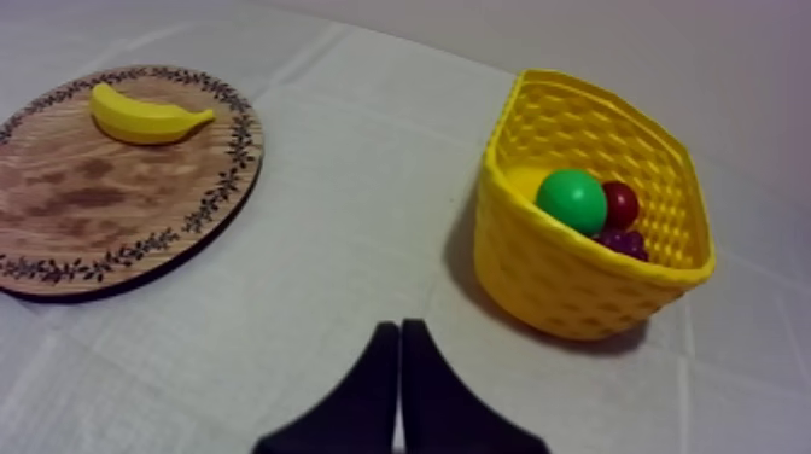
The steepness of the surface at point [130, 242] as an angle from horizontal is 9°.
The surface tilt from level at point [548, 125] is 81°.
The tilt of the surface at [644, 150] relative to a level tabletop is 83°.
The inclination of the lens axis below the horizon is 46°.
